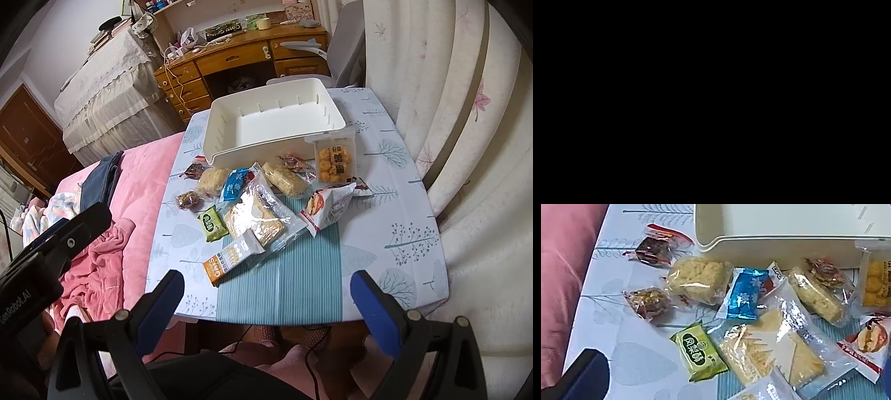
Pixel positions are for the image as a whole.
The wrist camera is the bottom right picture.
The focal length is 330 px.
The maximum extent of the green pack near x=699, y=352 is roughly seven centimetres.
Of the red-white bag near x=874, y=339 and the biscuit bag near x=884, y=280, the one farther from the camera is the biscuit bag.
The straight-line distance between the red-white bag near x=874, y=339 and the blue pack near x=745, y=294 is seventeen centimetres.
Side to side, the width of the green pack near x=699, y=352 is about four centimetres.
